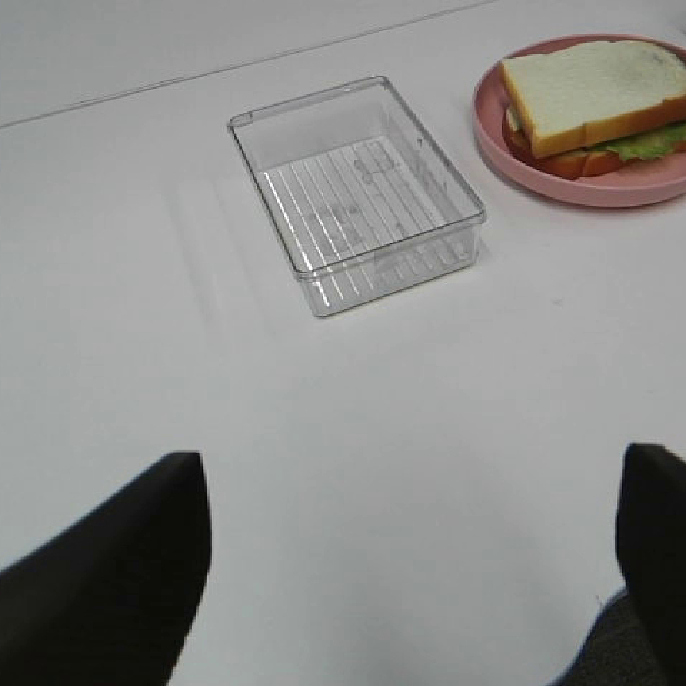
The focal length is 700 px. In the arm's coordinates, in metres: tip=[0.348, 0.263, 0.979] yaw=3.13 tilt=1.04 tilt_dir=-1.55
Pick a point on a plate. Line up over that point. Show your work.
Plate: at (606, 186)
Going straight down, the gripper lands: below the image
Offset right in the image ≈ 0.133 m
Offset up in the image ≈ 0.334 m
Image right, in the arm's axes = (cos(yaw), sin(yaw)) = (cos(3.13), sin(3.13)) = (-1.000, 0.012)
Image up, in the arm's axes = (-sin(yaw), cos(yaw)) = (-0.012, -1.000)
Move = offset right * image right + offset up * image up = 0.133 * (-1.000, 0.012) + 0.334 * (-0.012, -1.000) = (-0.137, -0.332) m
Target = tip + move = (0.348, 0.263) + (-0.137, -0.332) = (0.211, -0.069) m
Distance to move = sqrt((-0.137)^2 + (-0.332)^2) = 0.359 m
Lined up before moving (within 0.02 m)? 0.359 >= 0.02, so no
